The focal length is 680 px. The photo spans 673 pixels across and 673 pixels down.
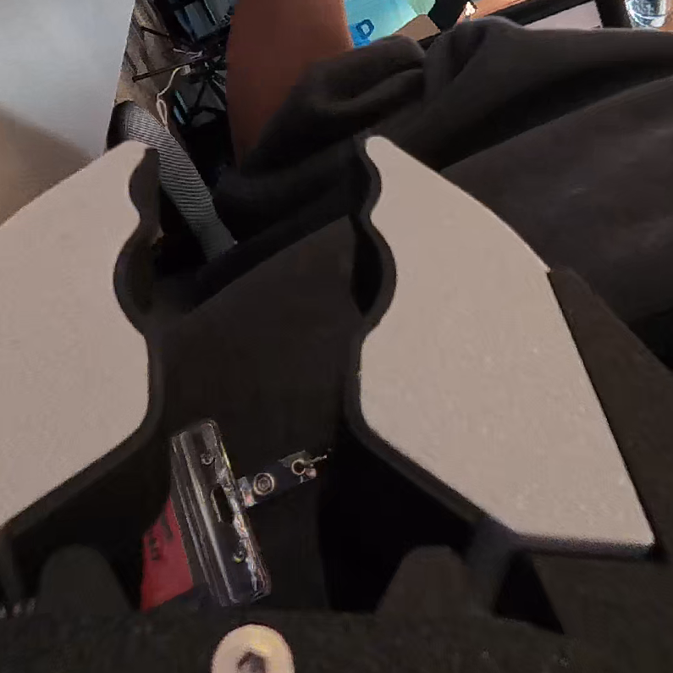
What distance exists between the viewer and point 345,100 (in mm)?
426

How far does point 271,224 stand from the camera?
1.418 ft

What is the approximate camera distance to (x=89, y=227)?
95 mm

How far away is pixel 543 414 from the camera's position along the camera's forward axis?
0.079 meters

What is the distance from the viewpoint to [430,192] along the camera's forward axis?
0.108 meters

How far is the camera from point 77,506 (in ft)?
0.223

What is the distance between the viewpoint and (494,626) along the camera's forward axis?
0.059 meters

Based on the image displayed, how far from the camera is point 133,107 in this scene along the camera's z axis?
0.477m

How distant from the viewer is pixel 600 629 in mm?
64
